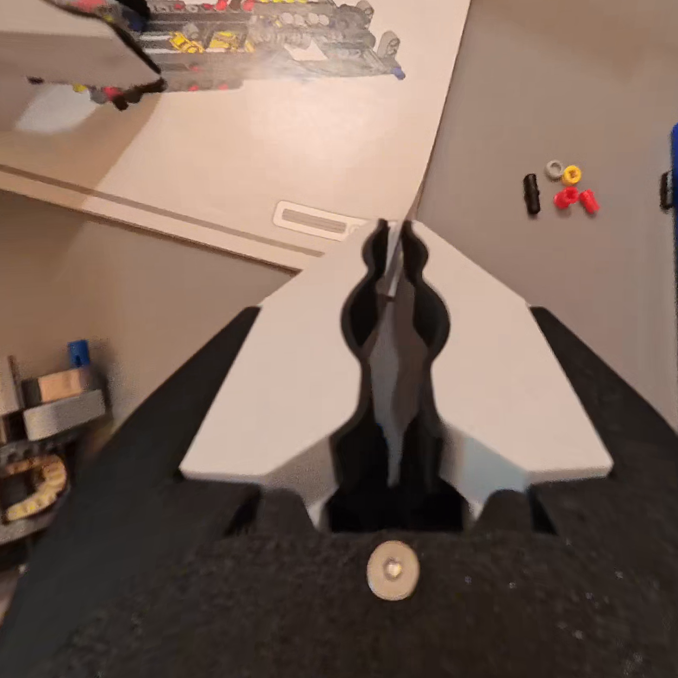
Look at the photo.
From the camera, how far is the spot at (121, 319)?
Close to 159 millimetres.
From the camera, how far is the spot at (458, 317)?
Close to 90 millimetres.
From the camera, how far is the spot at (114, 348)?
Close to 159 millimetres.
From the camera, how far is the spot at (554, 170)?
Close to 166 millimetres.
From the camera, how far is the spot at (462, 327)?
Close to 87 millimetres.
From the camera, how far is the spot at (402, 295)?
Close to 164 millimetres.
